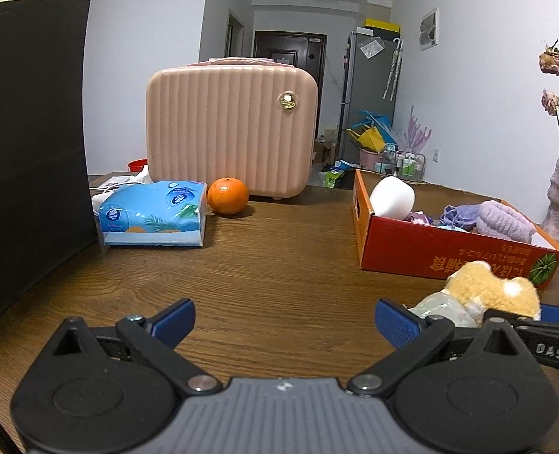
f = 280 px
Q: Estimate the distance from the camera to the pink suitcase at pixel (231, 126). Give it in centimeters. Digits only.
A: 44.9
Q: How far away does the blue tissue pack at pixel (154, 219) sit from the point where this was shot? Give it in centimeters. Digits only.
A: 31.5
Q: Give me the depth of the plush toy at pixel (491, 289). Give it in centimeters. Digits only.
A: 19.2
Q: Give me the depth of the point at (276, 235). Give it in centimeters. Digits only.
A: 39.3
Q: If you measured straight from the point at (276, 235) to the pink suitcase at pixel (231, 126) with a ruler, what would you get? Give it in centimeters. Digits only.
A: 20.4
